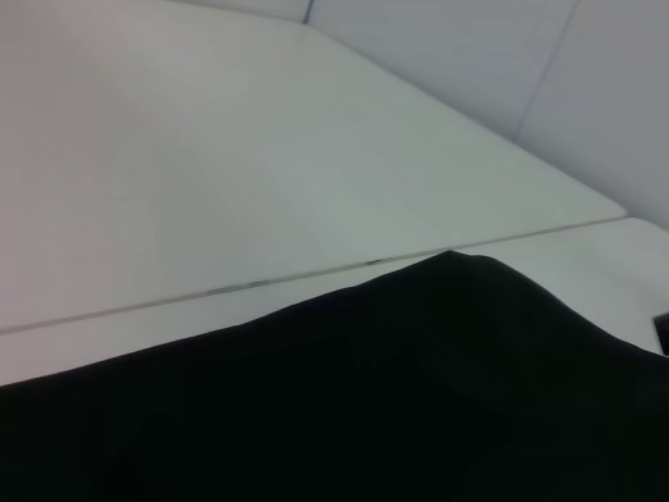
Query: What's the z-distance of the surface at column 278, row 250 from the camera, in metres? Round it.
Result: I'd estimate 0.52 m.
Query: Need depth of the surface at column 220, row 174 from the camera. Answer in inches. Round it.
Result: It's roughly 24 in from the lens.
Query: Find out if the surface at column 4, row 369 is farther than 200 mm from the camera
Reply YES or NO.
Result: YES
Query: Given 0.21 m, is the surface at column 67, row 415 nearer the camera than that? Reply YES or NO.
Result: NO
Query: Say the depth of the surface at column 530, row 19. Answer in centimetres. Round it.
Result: Looks like 98 cm.
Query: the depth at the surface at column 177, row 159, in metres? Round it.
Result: 0.59 m or so.
